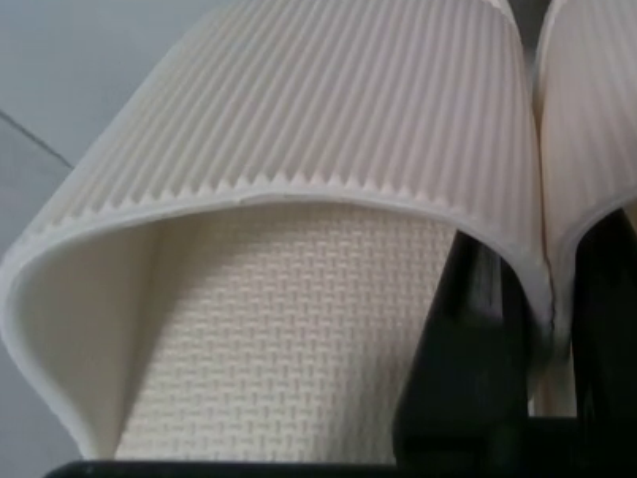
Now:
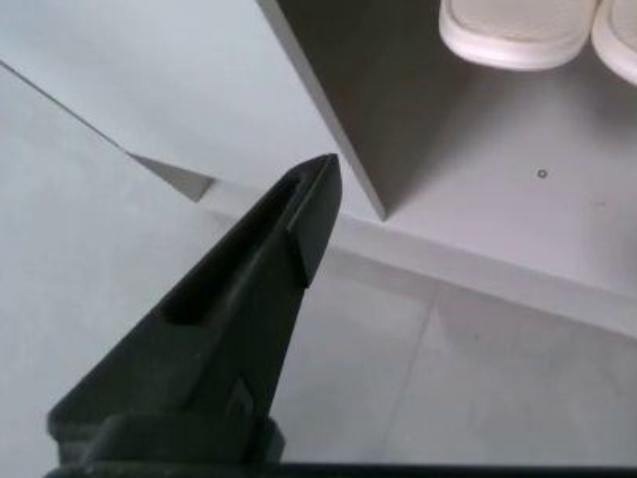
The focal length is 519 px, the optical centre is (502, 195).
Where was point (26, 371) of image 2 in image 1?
out of view
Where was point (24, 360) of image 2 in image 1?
out of view
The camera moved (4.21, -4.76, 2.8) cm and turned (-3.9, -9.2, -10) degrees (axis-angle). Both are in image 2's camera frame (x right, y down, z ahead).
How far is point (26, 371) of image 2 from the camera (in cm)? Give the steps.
Match in image 1: out of view, so can't triangulate
Estimated depth ≈ 53.9 cm
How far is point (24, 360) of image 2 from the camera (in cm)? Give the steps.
Match in image 1: out of view, so can't triangulate
Estimated depth ≈ 54.3 cm
